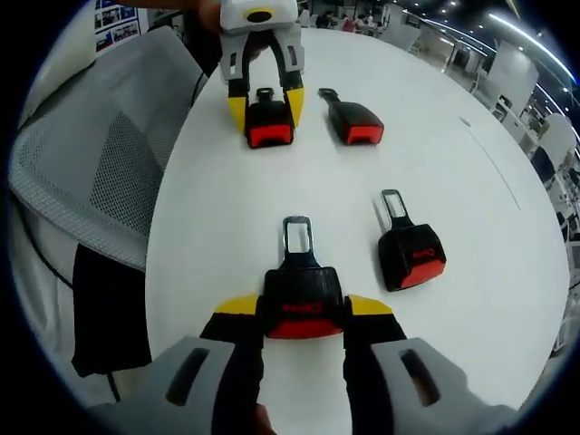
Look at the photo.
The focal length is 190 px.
**Not the pixel distance, the real one: how far is point (x=265, y=82) from point (x=256, y=238)? Tell me briefly.**
Straight line: 320mm.

**Please tell me the depth of point (x=407, y=262) as seen from the camera. Tell me briefly.**
119mm from the camera.

**What distance is point (x=237, y=218) from the camera at? Tell me briefly.**
About 162mm from the camera.

**Relative to the camera, is point (x=434, y=247) nearer than point (x=355, y=208)? Answer yes or no.**
Yes

**What's the z-distance of point (x=256, y=238) from the camera? Tell me briefly.**
Maybe 154mm.

**What's the depth of point (x=265, y=82) in this frame? Tell me briefly.**
Roughly 303mm from the viewpoint.

**How much distance separates the camera from point (x=201, y=104)? Tell me briefly.**
Estimated at 272mm.

